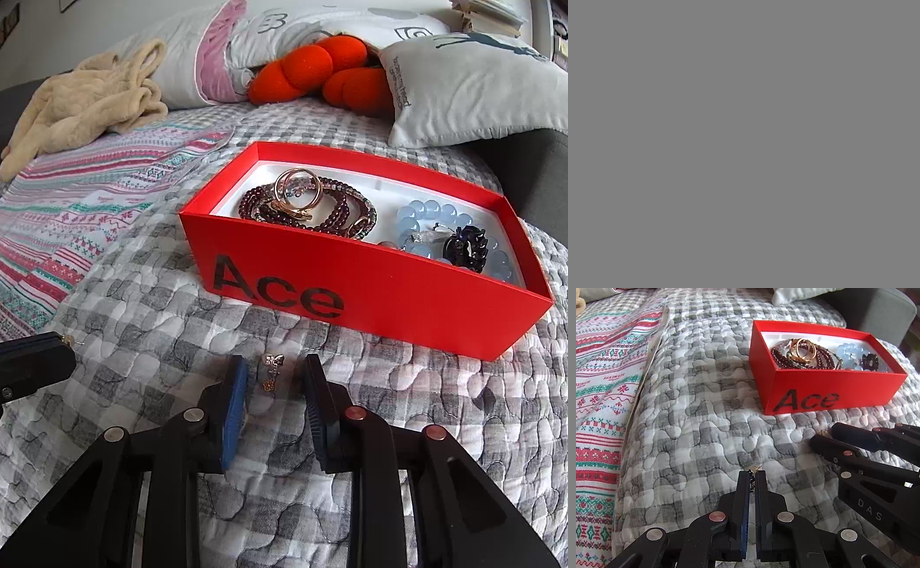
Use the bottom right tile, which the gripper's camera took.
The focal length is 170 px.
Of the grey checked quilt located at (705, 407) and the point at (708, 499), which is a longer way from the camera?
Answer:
the grey checked quilt located at (705, 407)
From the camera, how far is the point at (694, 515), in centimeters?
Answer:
13.4 cm
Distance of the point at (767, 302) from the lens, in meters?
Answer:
0.421 m
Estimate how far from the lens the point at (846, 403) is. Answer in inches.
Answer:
8.3 in
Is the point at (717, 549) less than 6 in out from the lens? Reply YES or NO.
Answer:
YES
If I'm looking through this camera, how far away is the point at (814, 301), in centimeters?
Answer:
47.3 cm
